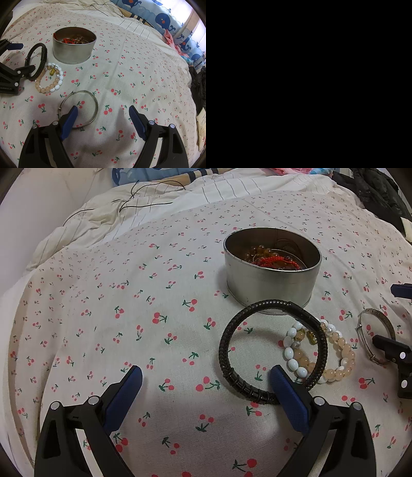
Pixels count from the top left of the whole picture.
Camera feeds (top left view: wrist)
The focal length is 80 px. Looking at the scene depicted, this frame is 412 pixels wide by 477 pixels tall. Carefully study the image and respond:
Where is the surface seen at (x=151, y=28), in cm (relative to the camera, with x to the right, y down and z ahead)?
(56.9, -67.7, 60.5)

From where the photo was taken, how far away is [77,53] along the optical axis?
13.9cm

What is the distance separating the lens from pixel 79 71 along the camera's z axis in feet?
0.492

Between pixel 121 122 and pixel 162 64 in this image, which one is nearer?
pixel 121 122

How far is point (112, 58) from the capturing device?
0.186 metres

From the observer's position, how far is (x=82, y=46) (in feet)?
0.418

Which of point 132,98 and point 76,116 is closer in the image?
point 76,116

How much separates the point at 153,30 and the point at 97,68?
954mm

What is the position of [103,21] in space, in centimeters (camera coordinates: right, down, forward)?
(0.2, -37.3, 34.2)

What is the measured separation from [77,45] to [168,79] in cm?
32.7

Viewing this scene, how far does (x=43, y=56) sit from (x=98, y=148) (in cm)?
17.7

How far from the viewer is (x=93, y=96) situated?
13.1cm

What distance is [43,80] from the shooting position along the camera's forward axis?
0.119 m

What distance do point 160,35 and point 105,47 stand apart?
34.97 inches

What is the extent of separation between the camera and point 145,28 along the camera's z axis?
558 millimetres

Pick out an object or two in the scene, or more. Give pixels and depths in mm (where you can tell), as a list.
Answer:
- round metal tin [73,53]: 135 mm
- thin silver bangle [96,103]
- whale-print curtain [165,19]
- black braided bracelet [43,60]

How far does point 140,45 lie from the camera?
0.307 meters

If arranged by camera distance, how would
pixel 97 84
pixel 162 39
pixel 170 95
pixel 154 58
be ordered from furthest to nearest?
pixel 162 39 → pixel 154 58 → pixel 170 95 → pixel 97 84
